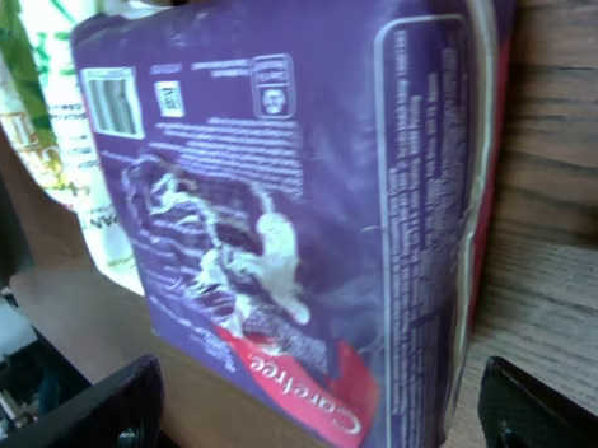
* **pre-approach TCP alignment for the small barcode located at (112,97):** 2.3 in left, 2.2 in up
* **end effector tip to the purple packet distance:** 2.3 in
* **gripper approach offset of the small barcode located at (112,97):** 1.9 in
